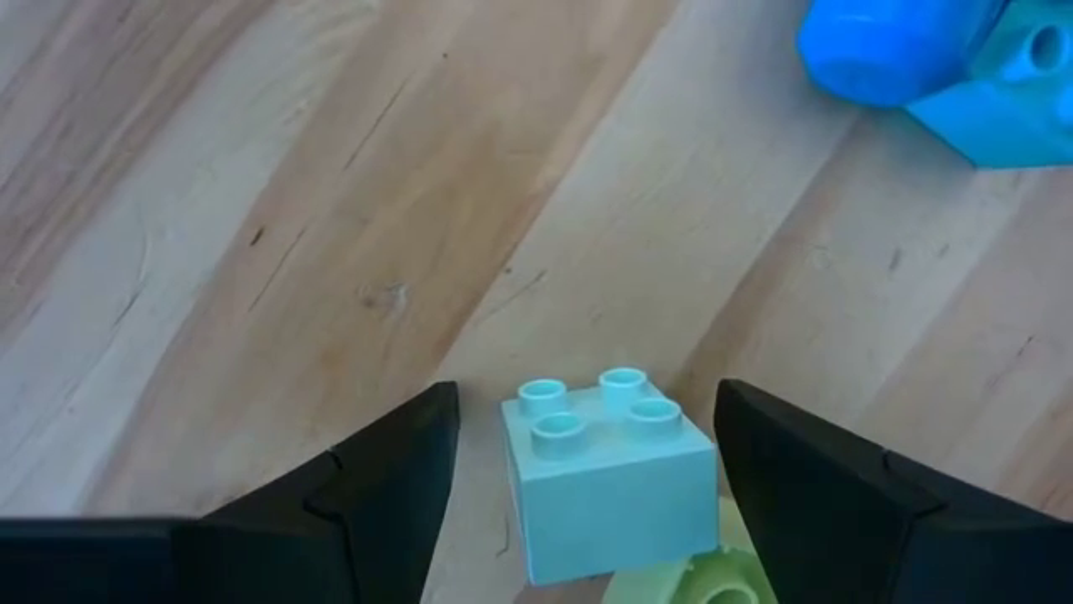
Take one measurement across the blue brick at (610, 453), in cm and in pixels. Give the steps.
True span ≈ 3.2 cm
Opposite edges: (598, 386), (631, 567)
Apparent span = sqrt((631 - 598)^2 + (567 - 386)^2) = 184 px
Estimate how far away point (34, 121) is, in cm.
8.6
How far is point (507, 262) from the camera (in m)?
0.103
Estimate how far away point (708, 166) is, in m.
0.105
